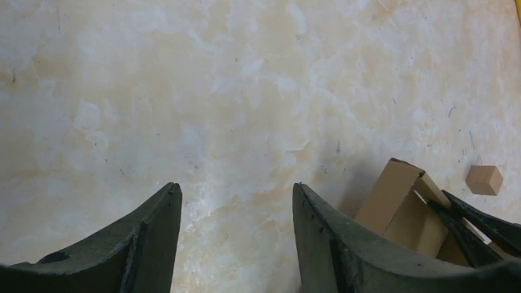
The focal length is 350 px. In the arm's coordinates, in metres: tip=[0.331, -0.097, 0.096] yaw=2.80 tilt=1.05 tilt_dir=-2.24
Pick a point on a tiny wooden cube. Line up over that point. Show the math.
Tiny wooden cube: pixel (484, 177)
Where the gripper would land: (173, 189)
Error right in the image ≈ 0.360 m
Error up in the image ≈ 0.009 m
Image right, in the arm's axes = (cos(yaw), sin(yaw)) = (cos(2.80), sin(2.80)) = (-0.942, 0.335)
Image up, in the arm's axes = (-sin(yaw), cos(yaw)) = (-0.335, -0.942)
Move = error right × image right + error up × image up = 0.360 × (-0.942, 0.335) + 0.009 × (-0.335, -0.942) = (-0.342, 0.112) m
Goal = tip + move = (0.331, -0.097) + (-0.342, 0.112) = (-0.011, 0.015) m
Length of the move = √((-0.342)² + 0.112²) = 0.360 m
Lined up to begin with (within 0.02 m)? 0.360 ≥ 0.02, so no
